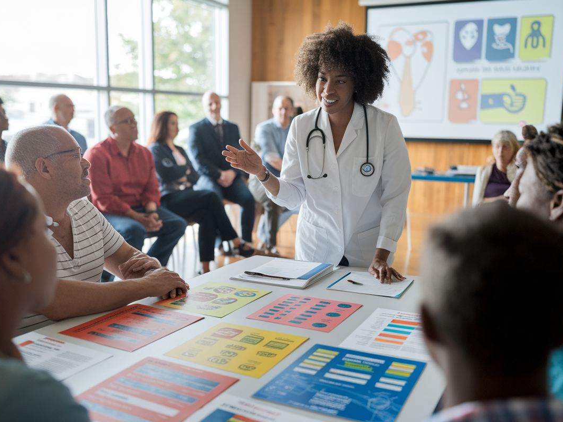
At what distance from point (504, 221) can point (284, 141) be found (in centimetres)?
487

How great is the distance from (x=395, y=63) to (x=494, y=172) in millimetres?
2499

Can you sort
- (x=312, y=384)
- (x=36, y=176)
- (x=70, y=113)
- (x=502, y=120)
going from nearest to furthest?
(x=312, y=384), (x=36, y=176), (x=70, y=113), (x=502, y=120)

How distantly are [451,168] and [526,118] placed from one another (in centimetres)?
141

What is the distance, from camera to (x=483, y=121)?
20.5 feet

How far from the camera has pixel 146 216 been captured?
383 cm

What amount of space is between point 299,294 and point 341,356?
48 centimetres

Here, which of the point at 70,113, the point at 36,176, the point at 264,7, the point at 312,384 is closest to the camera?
the point at 312,384

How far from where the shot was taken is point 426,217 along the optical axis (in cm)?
664

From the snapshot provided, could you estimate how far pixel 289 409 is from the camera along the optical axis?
92 centimetres

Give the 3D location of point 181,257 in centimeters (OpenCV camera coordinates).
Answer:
(-99, 46, 498)

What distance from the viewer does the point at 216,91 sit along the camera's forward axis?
6982 mm

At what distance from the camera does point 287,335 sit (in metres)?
1.26

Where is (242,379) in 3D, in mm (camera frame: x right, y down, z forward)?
(-79, 345, 1033)

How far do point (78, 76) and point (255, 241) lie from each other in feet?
8.04

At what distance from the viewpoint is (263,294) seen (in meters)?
1.61

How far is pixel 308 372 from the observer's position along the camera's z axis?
3.50 ft

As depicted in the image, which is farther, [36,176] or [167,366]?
[36,176]

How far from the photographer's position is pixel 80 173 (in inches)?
69.0

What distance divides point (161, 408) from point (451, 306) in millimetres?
579

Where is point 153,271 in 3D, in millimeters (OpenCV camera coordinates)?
(-419, 197, 1649)

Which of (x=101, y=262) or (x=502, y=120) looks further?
(x=502, y=120)
